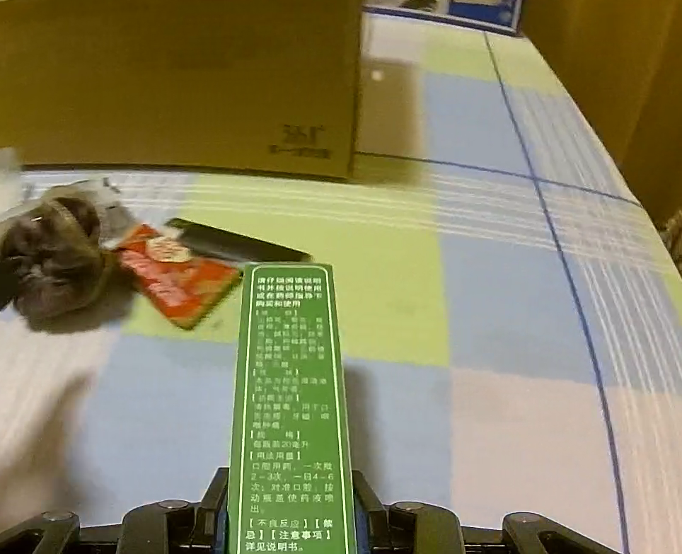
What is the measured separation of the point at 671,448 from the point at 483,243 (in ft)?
0.50

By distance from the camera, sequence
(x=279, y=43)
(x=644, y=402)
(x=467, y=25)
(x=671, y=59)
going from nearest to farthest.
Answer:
(x=644, y=402), (x=279, y=43), (x=467, y=25), (x=671, y=59)

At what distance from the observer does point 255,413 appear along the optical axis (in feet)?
0.40

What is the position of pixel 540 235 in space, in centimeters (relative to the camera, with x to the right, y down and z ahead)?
(12.1, -2.8, 30.6)

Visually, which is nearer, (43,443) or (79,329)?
(43,443)

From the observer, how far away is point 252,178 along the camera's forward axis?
326 mm

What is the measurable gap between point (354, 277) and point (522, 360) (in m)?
0.09

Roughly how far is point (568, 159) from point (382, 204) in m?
0.18

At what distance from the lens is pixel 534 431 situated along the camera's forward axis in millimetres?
205

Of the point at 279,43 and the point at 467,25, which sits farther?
the point at 467,25

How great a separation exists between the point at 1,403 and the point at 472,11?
0.65 metres

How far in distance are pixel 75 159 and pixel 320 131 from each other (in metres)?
0.17

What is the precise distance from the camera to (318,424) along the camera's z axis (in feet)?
0.39

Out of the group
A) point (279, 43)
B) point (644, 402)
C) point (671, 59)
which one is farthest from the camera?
point (671, 59)

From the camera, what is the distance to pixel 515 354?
0.772 ft

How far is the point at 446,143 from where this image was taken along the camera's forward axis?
0.38 metres

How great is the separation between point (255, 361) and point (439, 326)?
130mm

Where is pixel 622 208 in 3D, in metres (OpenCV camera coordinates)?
(0.205, -0.056, 0.345)

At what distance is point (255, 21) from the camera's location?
10.07 inches

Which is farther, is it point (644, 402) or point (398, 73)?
point (398, 73)

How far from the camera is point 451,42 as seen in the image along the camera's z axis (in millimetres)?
557

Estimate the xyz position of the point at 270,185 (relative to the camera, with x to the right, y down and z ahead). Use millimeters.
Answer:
(-42, -57, 322)

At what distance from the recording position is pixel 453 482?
0.18 metres
